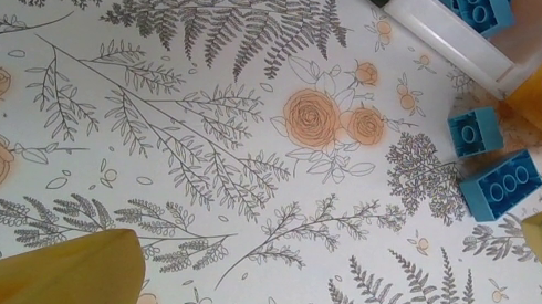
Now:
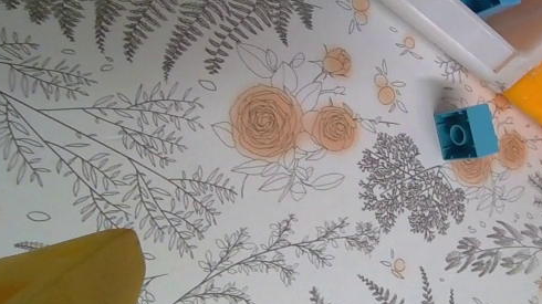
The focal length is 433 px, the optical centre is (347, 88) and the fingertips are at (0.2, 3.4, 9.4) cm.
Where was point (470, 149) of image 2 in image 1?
[479, 145]
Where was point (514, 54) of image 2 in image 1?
[512, 66]
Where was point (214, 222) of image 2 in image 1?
[272, 195]
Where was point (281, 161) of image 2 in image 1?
[324, 150]
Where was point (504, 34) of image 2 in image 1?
[503, 50]
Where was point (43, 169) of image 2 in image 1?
[148, 145]
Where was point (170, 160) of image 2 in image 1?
[239, 144]
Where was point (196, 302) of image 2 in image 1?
[259, 259]
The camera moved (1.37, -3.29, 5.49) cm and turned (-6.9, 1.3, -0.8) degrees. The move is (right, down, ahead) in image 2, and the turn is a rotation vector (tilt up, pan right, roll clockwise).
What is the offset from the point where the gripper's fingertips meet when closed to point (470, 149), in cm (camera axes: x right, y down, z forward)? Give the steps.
Match in image 1: (479, 145)
Lens distortion: small
Without the rotation = (479, 145) rotated by (6.9, -1.3, 0.8) degrees = (467, 94)
Shift in y = 94 - 149 = -55 px
Pixels from centre = 94 - 88 = 6 px
Depth = (focal length * move down - pixels from centre * move ahead) / shift = (433 * (-3.29) - 6 * 5.49) / (-55) = (-1424.57 - 32.94) / (-55) = -1457.51 / (-55) = 26.5 cm
Right of the camera = (x - centre x) * depth / focal length = (470 - 347) * 26.5 / 433 = 7.5 cm
Down from the camera = (y - centre y) * depth / focal length = (149 - 88) * 26.5 / 433 = 3.7 cm
From the fingertips = (right, down, depth) - fingertips = (7.5, 3.7, 26.5) - (0.2, 3.4, 9.4) = (7.3, 0.3, 17.1) cm
Between the fingers? no
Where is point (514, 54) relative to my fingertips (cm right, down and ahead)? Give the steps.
Match in image 1: (512, 66)
Lens distortion: small
Without the rotation = (512, 66) rotated by (6.9, -1.3, 0.8) degrees = (504, 16)
Shift in y = 16 - 54 = -38 px
Pixels from centre = 16 - 88 = -72 px
Depth = (focal length * move down - pixels from centre * move ahead) / shift = (433 * (-3.29) - (-72) * 5.49) / (-38) = (-1424.57 - (-395.28)) / (-38) = -1029.29 / (-38) = 27.1 cm
Right of the camera = (x - centre x) * depth / focal length = (514 - 347) * 27.1 / 433 = 10.5 cm
Down from the camera = (y - centre y) * depth / focal length = (54 - 88) * 27.1 / 433 = -2.1 cm
From the fingertips = (right, down, depth) - fingertips = (10.5, -2.1, 27.1) - (0.2, 3.4, 9.4) = (10.3, -5.5, 17.7) cm
Between the fingers? no
